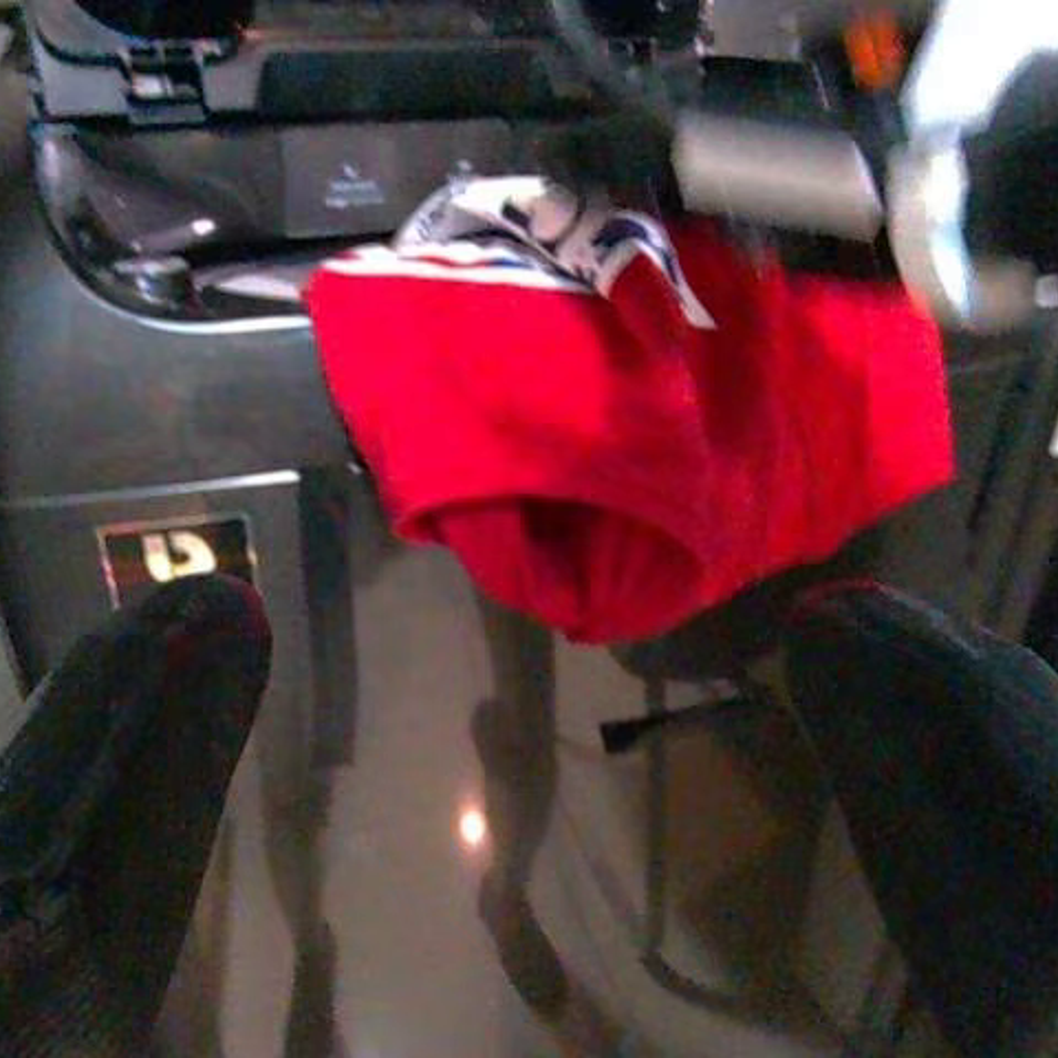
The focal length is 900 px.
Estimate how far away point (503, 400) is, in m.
0.301
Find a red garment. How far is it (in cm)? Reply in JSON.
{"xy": [627, 452], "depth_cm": 29.2}
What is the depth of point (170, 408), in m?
0.302
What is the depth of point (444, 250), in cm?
32.4
